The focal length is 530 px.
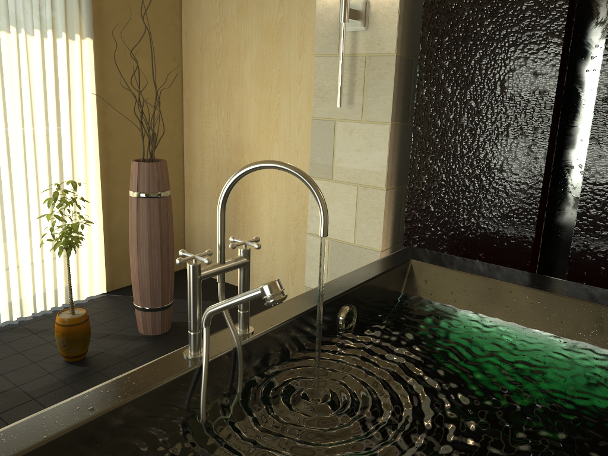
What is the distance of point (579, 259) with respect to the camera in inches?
81.6

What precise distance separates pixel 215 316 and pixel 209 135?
1267 mm

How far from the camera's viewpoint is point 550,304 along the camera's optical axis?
1718 mm

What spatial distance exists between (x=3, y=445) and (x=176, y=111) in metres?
3.10

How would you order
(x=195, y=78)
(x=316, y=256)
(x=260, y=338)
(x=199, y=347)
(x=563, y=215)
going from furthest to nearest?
(x=195, y=78) > (x=316, y=256) > (x=563, y=215) > (x=260, y=338) > (x=199, y=347)

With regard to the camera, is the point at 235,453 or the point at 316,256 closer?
the point at 235,453

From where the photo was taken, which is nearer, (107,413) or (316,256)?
(107,413)

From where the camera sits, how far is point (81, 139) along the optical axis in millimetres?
3193

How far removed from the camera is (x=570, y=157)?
229 centimetres

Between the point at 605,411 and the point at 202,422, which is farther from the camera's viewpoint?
the point at 605,411

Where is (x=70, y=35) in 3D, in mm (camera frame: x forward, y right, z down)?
(3012, -1333, -1056)

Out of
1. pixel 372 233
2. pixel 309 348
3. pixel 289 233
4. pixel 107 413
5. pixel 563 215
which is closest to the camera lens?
pixel 107 413

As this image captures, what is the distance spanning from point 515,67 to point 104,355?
237 cm

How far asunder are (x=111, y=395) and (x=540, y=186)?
1770 millimetres

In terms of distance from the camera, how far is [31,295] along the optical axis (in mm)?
3115

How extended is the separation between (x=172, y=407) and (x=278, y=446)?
0.81 feet

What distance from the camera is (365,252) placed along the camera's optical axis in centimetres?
266

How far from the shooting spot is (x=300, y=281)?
3.38 m

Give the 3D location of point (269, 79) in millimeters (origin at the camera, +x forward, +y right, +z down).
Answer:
(3264, -212, -872)

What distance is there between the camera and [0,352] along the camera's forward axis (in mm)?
2709

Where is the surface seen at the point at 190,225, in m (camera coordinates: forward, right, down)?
(3.95, -0.85, 0.04)

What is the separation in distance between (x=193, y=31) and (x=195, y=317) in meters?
2.88

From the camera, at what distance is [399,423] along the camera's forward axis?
120 centimetres
